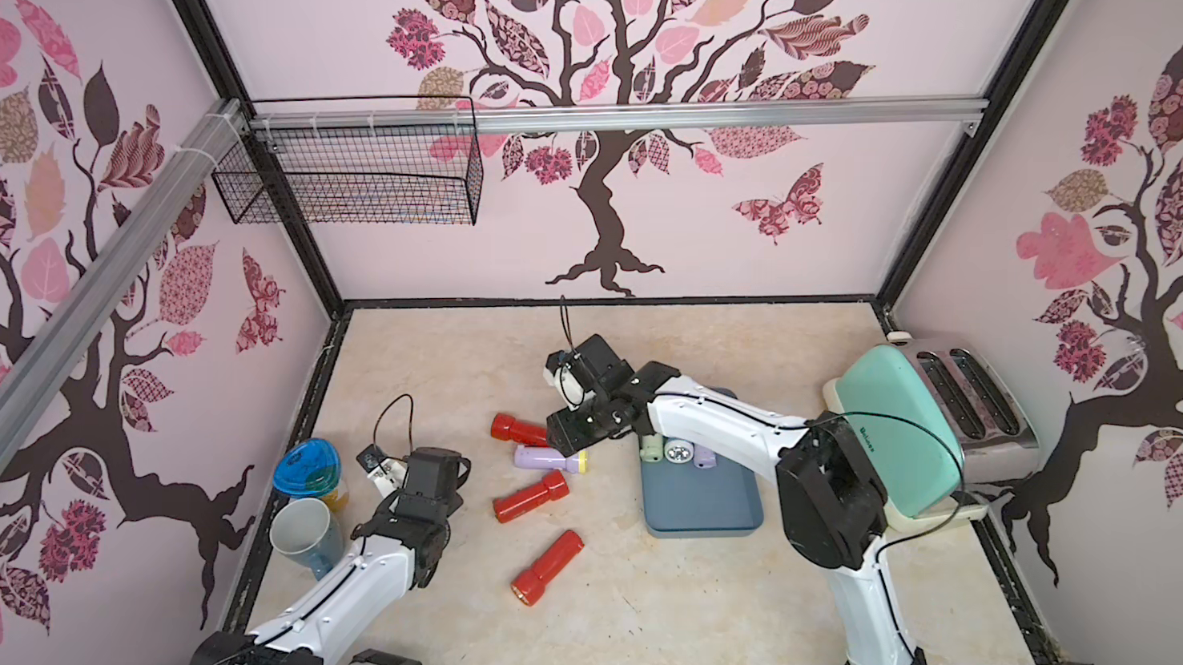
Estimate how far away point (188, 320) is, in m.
0.826
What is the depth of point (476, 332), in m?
1.198
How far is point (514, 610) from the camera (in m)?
0.842
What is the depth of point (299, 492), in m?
0.865
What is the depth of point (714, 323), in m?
1.209
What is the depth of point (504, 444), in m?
1.011
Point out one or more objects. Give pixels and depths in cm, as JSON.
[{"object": "red flashlight", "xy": [527, 590], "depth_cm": 82.2}, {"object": "blue-lid printed cup", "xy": [310, 467], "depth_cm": 87.9}]
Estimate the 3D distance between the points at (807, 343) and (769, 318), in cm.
9.7
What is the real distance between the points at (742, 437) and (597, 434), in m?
0.275
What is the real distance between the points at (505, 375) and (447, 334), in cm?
17.0
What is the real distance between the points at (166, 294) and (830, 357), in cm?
112.6
